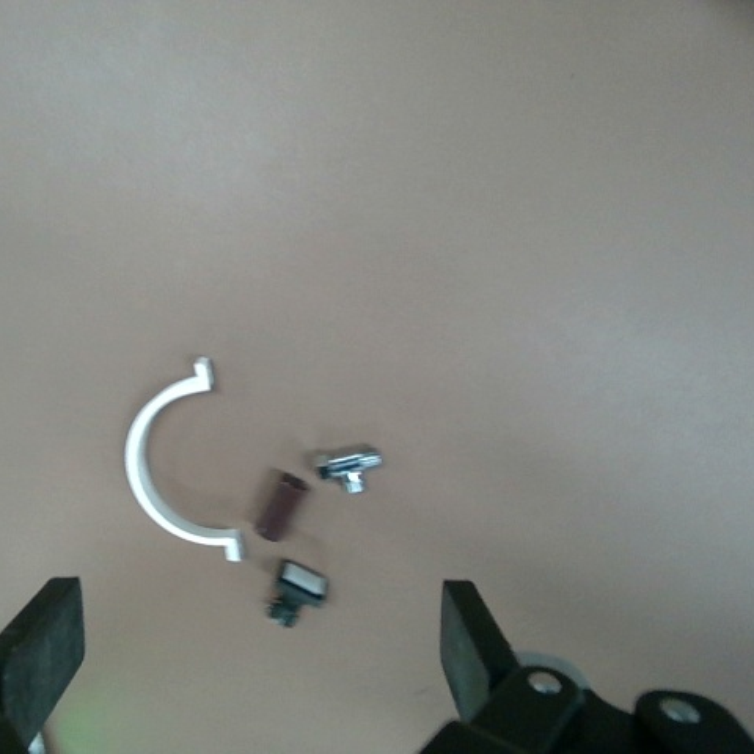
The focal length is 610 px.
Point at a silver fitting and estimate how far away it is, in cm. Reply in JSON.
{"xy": [346, 464], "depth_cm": 57.1}
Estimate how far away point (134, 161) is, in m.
0.55
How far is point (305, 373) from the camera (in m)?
0.58
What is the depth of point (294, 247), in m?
0.56
